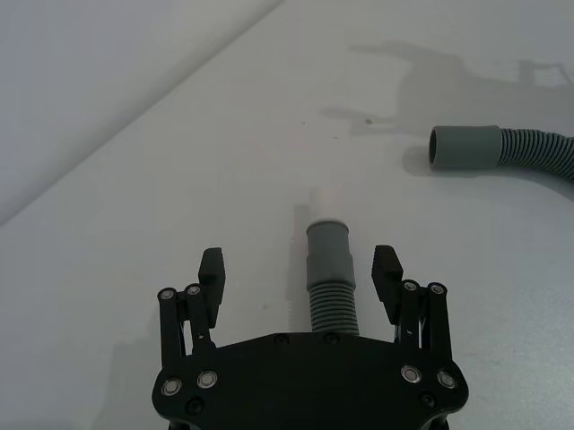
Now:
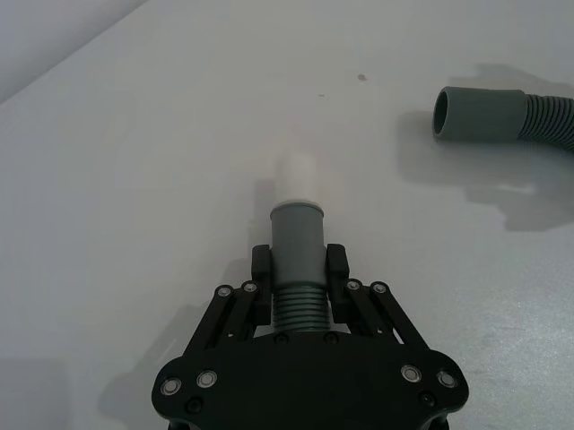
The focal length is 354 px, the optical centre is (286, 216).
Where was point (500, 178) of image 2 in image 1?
[490, 196]
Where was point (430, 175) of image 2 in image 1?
[429, 196]
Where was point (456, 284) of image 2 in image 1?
[453, 280]
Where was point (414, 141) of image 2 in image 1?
[416, 171]
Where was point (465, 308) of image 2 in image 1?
[462, 299]
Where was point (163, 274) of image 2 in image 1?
hidden
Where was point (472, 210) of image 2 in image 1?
[465, 222]
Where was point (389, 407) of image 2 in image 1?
on the gripper
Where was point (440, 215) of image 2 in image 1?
[439, 227]
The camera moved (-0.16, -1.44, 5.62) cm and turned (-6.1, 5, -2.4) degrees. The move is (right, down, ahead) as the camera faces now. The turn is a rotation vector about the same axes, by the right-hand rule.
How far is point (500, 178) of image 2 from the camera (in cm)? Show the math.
Same point in image 1: (490, 196)
Lens distortion: small
With the camera's turn undone = (490, 196) rotated by (6.1, -5, 2.4) degrees = (454, 167)
Shift in x = 454 - 500 = -46 px
Pixels from centre = 454 - 286 = 168 px
Depth = (focal length × move right - pixels from centre × move ahead) / shift = (354 × (-0.16) - 168 × 5.62) / (-46) = (-56.64 - 944.16) / (-46) = -1000.8 / (-46) = 21.8 cm
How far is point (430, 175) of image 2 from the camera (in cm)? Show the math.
Same point in image 1: (429, 196)
Lens distortion: small
With the camera's turn undone = (429, 196) rotated by (6.1, -5, 2.4) degrees = (397, 164)
Shift in x = 397 - 430 = -33 px
Pixels from centre = 397 - 286 = 111 px
Depth = (focal length × move right - pixels from centre × move ahead) / shift = (354 × (-0.16) - 111 × 5.62) / (-33) = (-56.64 - 623.82) / (-33) = -680.46 / (-33) = 20.6 cm
